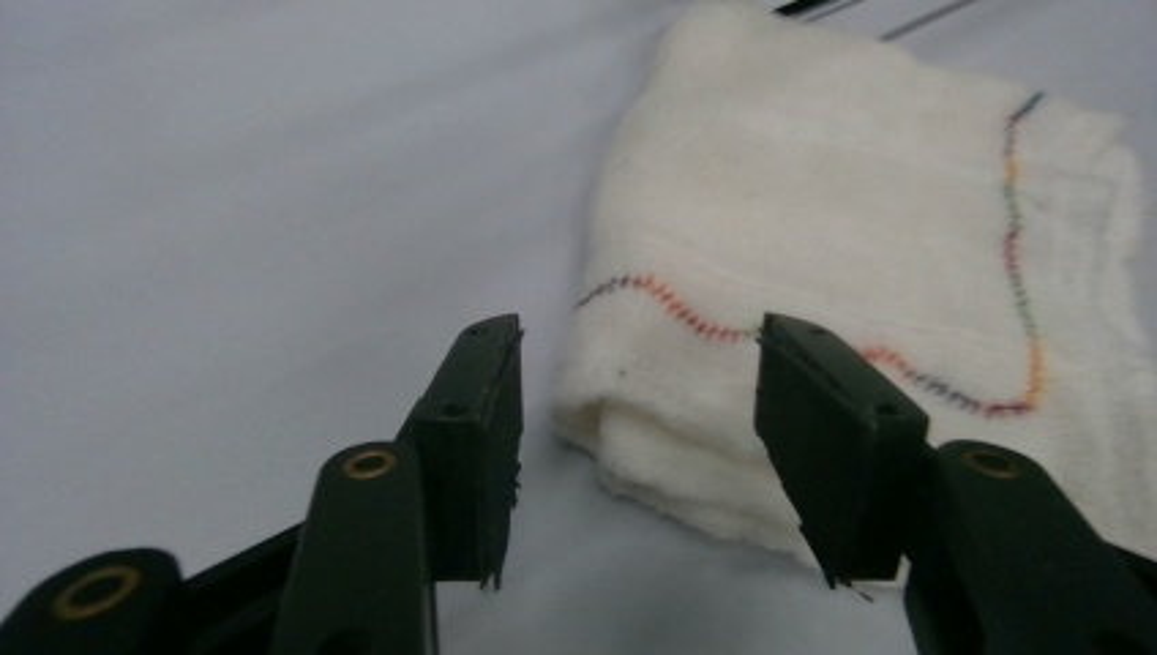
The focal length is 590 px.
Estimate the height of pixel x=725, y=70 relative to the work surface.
1.9cm
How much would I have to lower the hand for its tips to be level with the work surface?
2.6cm
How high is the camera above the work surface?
13.0cm
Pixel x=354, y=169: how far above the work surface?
0.0cm
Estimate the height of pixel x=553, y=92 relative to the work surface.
0.0cm
